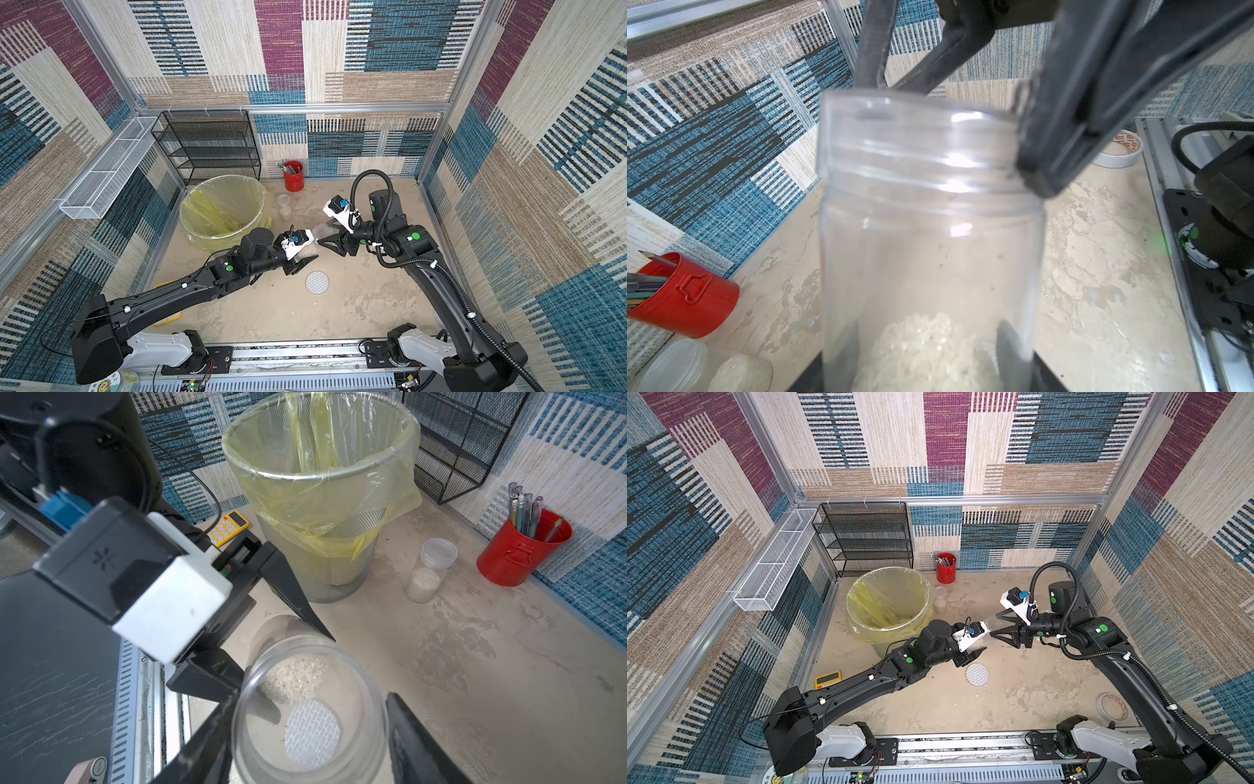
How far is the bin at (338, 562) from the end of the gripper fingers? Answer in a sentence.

From the end effector fingertips to the bin at (338, 562) it is 28.7 centimetres.

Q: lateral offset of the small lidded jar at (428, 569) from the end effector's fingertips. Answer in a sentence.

With respect to the gripper tips, the lateral displacement of the small lidded jar at (428, 569) is 20.4 centimetres to the right.

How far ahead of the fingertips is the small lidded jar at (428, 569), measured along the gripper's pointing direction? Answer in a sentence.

Only counting the approach direction, the small lidded jar at (428, 569) is forward of the fingertip plane by 29.6 centimetres.

